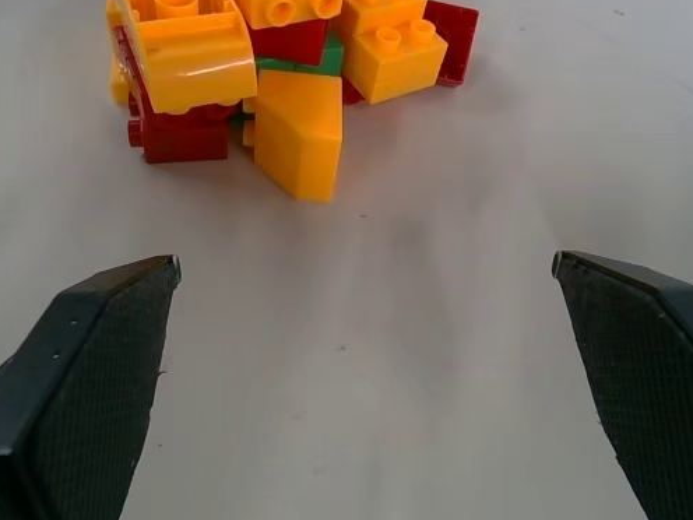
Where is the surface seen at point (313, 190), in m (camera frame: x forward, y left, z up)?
(0.188, 0.011, 0.024)

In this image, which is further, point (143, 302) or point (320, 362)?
point (320, 362)

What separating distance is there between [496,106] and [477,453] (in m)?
0.144

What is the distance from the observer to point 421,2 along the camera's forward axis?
0.643 feet

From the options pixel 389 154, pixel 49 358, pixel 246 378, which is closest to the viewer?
pixel 49 358

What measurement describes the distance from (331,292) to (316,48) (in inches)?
3.23

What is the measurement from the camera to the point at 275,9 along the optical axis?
15.9 cm

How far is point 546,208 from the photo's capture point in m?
0.200

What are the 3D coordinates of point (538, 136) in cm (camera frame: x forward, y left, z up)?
(22.3, -7.8, 5.1)

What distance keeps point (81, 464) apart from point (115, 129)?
0.532 feet

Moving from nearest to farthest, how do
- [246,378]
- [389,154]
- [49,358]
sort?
1. [49,358]
2. [246,378]
3. [389,154]

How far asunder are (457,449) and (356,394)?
31 millimetres

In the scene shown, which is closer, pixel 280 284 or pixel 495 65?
pixel 280 284

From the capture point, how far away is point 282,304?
0.556 feet

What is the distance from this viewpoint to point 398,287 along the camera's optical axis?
177 mm

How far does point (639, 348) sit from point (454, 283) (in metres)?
0.103

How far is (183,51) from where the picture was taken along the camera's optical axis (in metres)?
0.147

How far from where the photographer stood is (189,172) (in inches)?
7.61

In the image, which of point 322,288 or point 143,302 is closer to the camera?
point 143,302

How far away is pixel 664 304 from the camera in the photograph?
0.073 meters

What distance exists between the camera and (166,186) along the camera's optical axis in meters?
0.189

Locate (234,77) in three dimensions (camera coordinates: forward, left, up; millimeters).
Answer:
(155, 32, 52)

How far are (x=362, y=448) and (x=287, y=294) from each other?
5.1 centimetres
